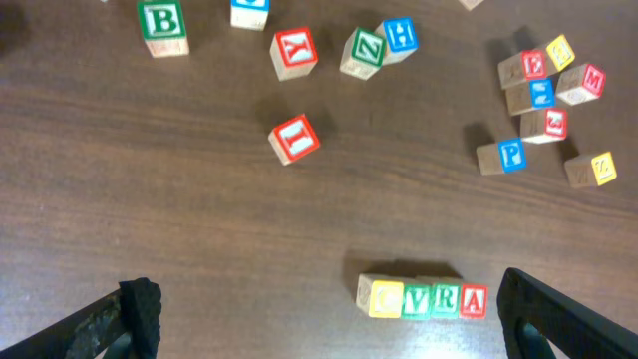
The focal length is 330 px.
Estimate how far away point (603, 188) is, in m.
0.402
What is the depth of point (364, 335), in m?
0.303
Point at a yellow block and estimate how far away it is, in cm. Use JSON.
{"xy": [386, 298], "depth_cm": 27.9}
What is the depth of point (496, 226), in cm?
35.3
